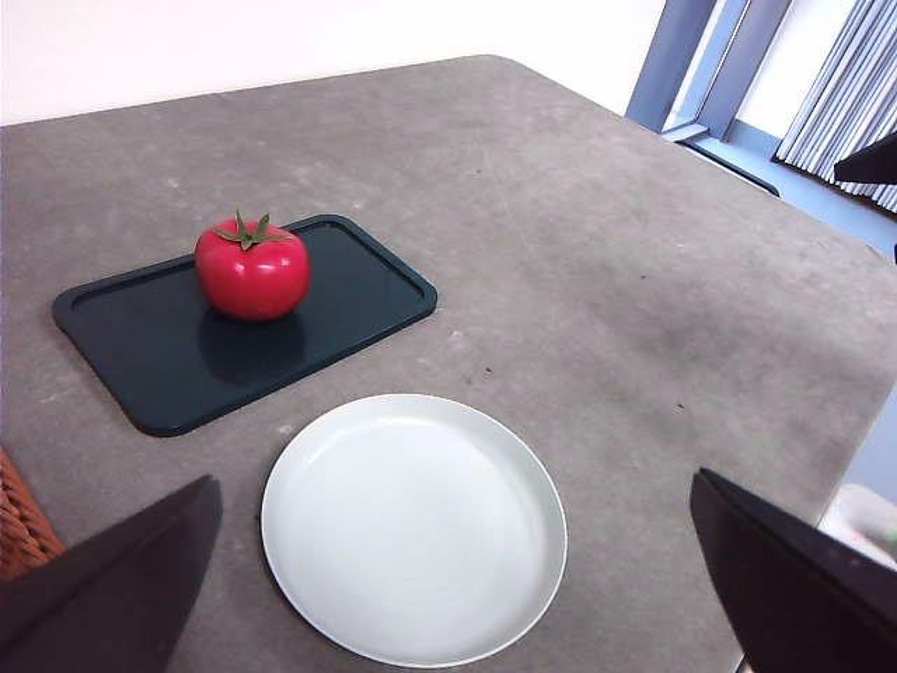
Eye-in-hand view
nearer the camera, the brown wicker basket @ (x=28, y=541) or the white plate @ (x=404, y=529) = the brown wicker basket
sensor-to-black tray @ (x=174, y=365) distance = 18 in
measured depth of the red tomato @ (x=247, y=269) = 18 in
